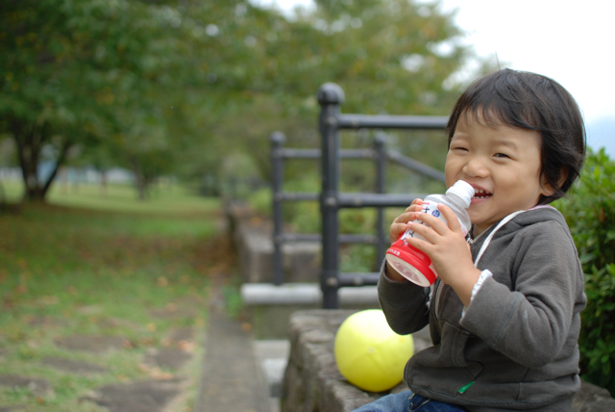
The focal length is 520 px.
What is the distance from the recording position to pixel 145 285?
674cm

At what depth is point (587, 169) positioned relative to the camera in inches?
76.7

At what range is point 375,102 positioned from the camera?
7973 millimetres

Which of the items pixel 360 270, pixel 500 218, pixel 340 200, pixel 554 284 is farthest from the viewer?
pixel 360 270

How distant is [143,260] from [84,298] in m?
2.93

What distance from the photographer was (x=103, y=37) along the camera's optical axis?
627 centimetres

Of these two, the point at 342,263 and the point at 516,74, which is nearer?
the point at 516,74

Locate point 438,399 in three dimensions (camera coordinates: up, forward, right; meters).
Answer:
(-0.47, 1.26, 0.32)

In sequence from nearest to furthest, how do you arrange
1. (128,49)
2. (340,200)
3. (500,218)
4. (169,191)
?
(500,218), (340,200), (128,49), (169,191)

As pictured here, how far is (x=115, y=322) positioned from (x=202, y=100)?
150 inches

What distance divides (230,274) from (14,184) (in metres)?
34.5

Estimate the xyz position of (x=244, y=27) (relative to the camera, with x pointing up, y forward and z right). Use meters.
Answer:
(2.59, 7.50, -0.91)

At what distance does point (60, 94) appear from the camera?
19.7 feet

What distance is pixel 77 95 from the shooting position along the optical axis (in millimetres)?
6324

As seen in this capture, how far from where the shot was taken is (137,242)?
10898 millimetres

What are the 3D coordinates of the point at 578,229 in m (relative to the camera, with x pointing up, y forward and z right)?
(-0.09, 1.87, 0.98)

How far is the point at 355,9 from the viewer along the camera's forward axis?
339 inches

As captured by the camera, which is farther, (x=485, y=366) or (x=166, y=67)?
(x=166, y=67)

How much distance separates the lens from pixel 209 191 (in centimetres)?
4084

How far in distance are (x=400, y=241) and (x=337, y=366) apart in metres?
0.90

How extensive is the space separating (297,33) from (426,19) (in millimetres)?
7189

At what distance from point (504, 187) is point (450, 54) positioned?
50.0 ft

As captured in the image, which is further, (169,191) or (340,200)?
(169,191)
